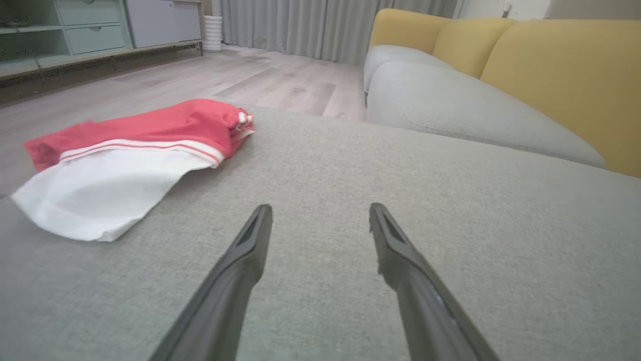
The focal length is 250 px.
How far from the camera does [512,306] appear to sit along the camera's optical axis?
0.161 metres

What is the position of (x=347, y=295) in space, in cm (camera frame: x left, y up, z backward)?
(-1.7, -6.6, -15.7)

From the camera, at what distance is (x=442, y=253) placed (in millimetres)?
187

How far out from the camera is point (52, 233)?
0.556ft

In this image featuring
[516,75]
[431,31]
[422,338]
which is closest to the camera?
[422,338]

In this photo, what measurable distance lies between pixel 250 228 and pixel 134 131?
0.742ft

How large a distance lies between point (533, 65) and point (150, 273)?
4.674 ft

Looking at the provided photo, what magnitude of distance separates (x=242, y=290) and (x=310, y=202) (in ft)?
0.478

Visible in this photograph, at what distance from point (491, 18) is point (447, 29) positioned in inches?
24.99

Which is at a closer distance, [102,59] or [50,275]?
[50,275]

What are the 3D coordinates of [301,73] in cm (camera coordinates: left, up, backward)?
(19.0, 116.3, -240.8)

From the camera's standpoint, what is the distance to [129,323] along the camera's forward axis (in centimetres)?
13.3

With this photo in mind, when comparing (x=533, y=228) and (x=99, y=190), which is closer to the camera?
(x=99, y=190)

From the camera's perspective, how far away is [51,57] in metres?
1.245

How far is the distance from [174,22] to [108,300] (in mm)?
2634

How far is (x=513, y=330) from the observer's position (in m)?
0.149

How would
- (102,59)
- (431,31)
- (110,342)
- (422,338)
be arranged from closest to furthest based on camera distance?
(422,338) → (110,342) → (102,59) → (431,31)

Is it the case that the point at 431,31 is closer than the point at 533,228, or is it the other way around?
the point at 533,228

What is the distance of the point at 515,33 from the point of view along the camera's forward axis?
45.34 inches

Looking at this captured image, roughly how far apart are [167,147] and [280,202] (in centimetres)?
11.7

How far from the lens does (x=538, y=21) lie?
1.078 meters

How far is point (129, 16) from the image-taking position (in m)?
1.578

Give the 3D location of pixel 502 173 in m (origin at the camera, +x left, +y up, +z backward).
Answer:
(-0.228, 0.023, -0.301)
